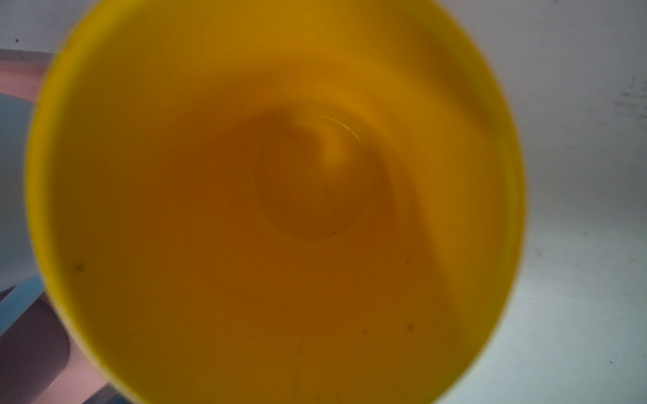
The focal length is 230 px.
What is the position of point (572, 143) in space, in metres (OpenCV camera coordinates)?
(0.136, -0.028, 0.123)

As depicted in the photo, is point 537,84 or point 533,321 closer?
point 537,84

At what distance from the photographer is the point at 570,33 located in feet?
0.376

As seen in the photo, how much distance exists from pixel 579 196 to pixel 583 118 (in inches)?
1.57

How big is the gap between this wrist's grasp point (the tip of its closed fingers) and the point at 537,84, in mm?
158

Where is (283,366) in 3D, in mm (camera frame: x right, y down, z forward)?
(-10, 40, 58)

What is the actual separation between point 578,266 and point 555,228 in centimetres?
2.7

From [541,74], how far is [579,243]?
3.65 inches

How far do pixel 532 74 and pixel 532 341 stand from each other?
149 mm

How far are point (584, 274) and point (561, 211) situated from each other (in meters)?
0.040

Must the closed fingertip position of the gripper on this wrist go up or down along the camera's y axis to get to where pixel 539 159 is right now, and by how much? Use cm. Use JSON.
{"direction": "up", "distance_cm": 7.2}

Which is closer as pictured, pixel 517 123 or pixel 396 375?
pixel 396 375

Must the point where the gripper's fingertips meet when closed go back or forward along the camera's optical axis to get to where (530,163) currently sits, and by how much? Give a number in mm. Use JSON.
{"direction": "forward", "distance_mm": 31}

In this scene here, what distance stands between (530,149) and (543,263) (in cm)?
6.4

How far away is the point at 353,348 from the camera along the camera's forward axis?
0.059 metres

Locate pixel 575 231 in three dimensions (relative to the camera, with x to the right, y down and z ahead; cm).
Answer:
(14.6, 1.7, 13.0)

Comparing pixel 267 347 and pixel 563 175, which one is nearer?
pixel 267 347

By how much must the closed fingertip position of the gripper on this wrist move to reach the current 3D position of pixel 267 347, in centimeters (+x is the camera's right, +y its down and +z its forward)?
(-1.5, -1.4, -3.5)

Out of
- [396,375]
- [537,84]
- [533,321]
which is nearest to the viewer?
[396,375]

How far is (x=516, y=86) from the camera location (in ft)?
0.395

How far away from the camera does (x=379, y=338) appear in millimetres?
57

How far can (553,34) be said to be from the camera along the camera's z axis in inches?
4.53

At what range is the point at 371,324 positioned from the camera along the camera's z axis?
0.202 ft

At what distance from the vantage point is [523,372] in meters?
0.147

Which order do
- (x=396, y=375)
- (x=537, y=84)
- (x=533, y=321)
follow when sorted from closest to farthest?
(x=396, y=375), (x=537, y=84), (x=533, y=321)

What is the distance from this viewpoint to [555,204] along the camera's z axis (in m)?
0.129

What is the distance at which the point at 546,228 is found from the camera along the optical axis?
0.431ft
